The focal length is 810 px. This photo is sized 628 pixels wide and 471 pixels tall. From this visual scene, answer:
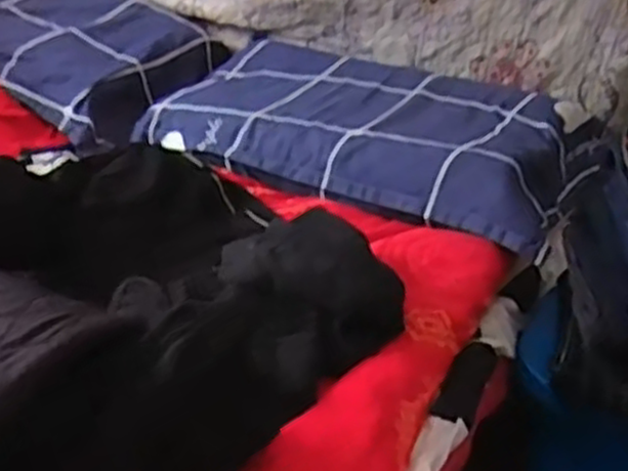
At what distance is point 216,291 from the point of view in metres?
0.798

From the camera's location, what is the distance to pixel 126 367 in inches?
22.32

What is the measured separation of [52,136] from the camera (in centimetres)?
123.6

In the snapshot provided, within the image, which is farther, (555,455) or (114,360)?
(555,455)

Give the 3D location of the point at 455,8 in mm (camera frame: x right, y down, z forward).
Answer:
(214, -343, 1219)

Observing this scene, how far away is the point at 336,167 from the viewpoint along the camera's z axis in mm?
1064

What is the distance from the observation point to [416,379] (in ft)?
2.532

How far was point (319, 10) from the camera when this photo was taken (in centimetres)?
132.0

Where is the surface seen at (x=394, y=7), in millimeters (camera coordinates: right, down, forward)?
(126, -356, 1261)

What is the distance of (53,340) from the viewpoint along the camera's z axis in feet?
1.770

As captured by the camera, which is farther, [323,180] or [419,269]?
[323,180]

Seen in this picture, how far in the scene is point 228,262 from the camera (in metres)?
0.840

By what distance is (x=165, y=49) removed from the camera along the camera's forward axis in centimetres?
131.0

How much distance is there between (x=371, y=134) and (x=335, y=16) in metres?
0.324

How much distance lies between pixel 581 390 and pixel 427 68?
630mm

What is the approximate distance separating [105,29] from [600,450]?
988mm

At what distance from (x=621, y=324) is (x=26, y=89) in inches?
36.79

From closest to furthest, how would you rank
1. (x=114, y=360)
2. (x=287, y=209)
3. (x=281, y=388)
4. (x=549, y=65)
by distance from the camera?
1. (x=114, y=360)
2. (x=281, y=388)
3. (x=287, y=209)
4. (x=549, y=65)

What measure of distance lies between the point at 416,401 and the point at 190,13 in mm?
937

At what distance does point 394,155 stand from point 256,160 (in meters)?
0.193

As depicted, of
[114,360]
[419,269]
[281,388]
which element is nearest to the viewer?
[114,360]

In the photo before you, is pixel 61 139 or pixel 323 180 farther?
pixel 61 139

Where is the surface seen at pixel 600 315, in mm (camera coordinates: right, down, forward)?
(283, 79, 792)
